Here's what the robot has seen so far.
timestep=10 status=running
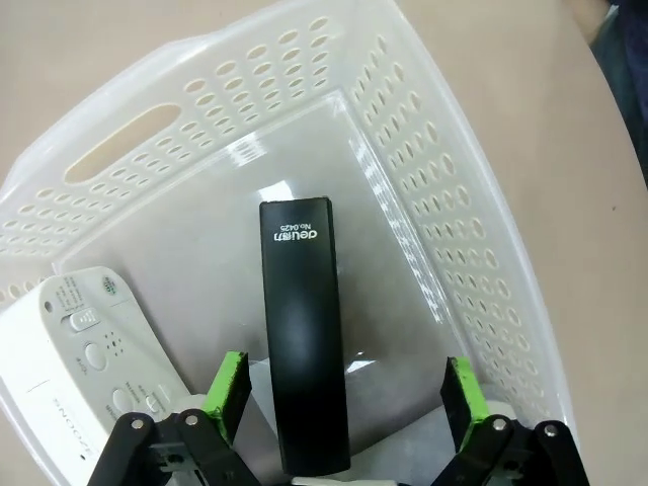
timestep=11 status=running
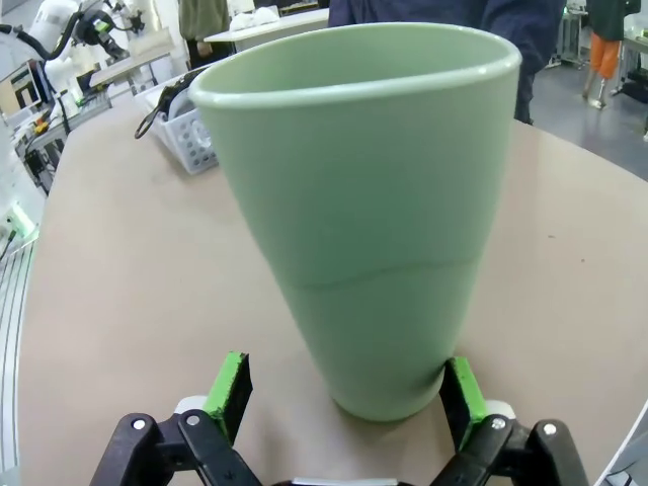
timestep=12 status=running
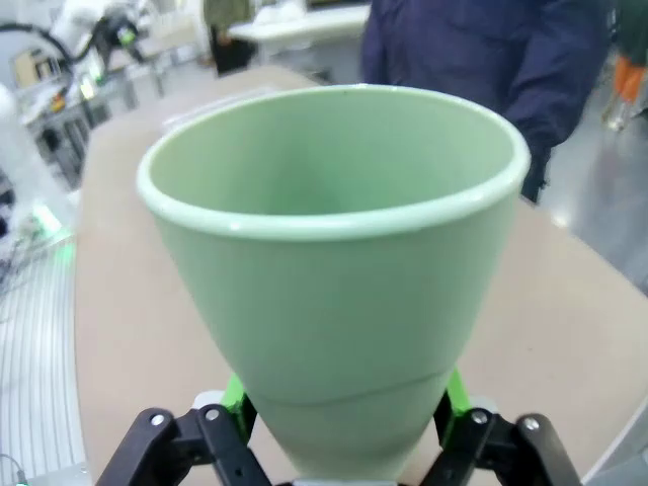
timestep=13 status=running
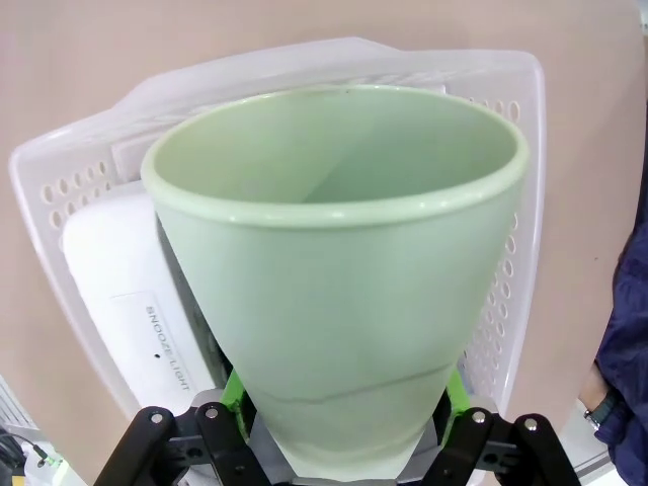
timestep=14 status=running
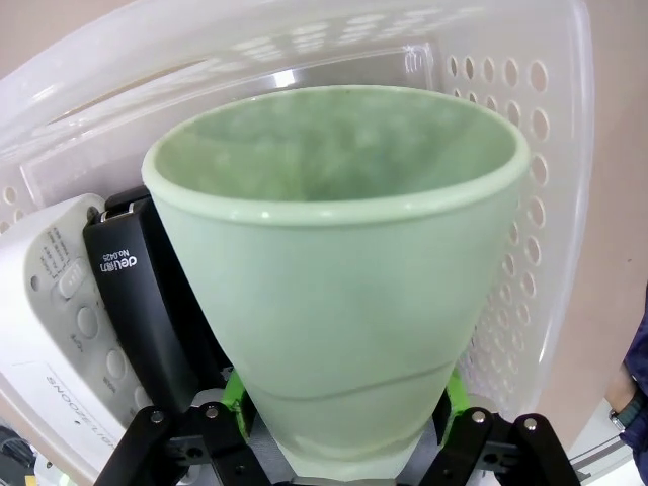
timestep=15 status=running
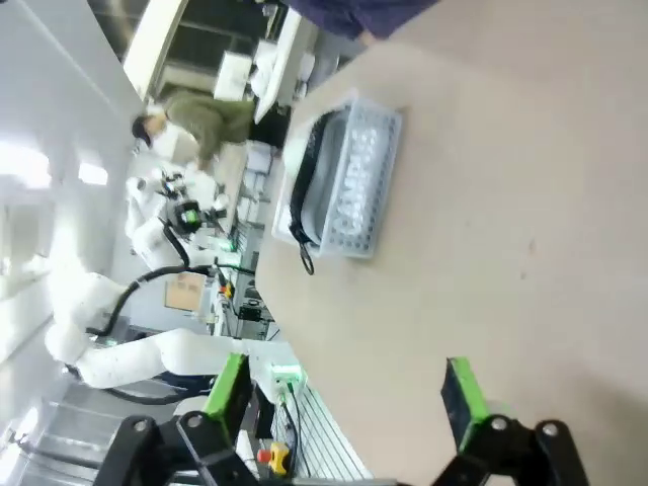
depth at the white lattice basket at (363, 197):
0.442 metres
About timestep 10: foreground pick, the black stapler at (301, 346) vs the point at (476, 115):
the black stapler at (301, 346)
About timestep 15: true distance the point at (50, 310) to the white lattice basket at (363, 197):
3.549 metres
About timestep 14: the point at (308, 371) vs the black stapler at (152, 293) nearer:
the point at (308, 371)
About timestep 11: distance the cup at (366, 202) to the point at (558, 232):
0.242 metres
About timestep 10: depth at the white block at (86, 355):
0.120 metres
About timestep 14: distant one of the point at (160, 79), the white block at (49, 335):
the point at (160, 79)
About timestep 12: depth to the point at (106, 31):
0.635 metres
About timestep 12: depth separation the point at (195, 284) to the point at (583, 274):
0.279 metres
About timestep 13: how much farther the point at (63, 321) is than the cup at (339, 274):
0.174 metres
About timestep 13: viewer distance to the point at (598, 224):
0.228 metres
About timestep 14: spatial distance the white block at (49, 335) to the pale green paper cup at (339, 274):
0.104 metres
